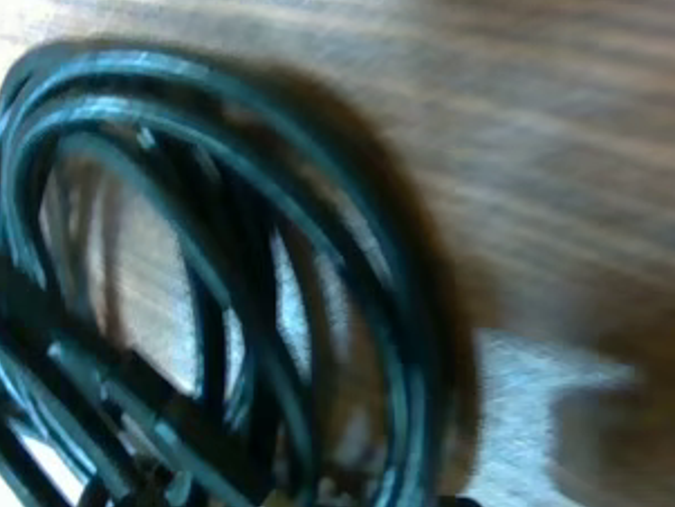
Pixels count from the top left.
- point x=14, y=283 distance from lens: 10.8cm
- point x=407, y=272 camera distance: 10.3cm
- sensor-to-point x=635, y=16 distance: 7.6cm
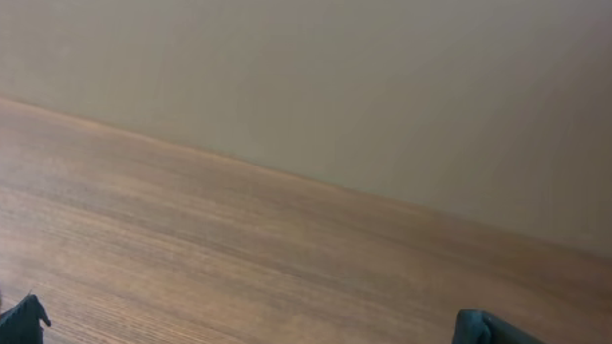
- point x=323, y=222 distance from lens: 53.2cm
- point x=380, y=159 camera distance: 62.0cm
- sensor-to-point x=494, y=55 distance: 55.5cm
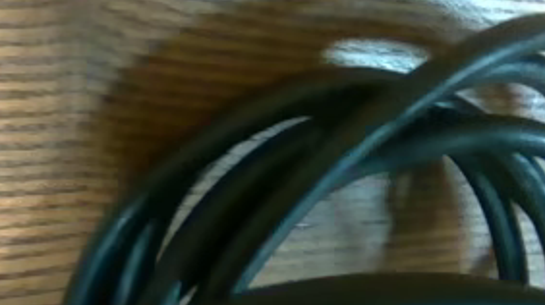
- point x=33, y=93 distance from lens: 8.3cm
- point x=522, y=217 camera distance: 13.6cm
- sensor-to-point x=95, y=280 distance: 8.9cm
